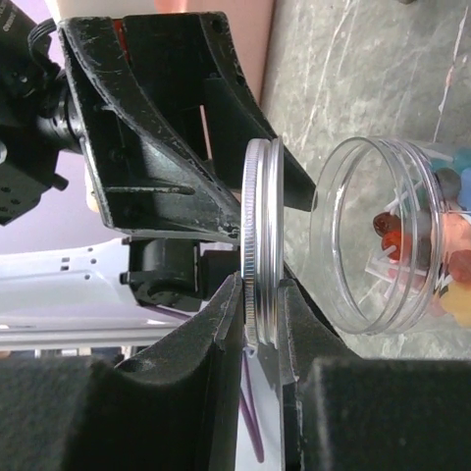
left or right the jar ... Right
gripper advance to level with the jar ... 23 millimeters
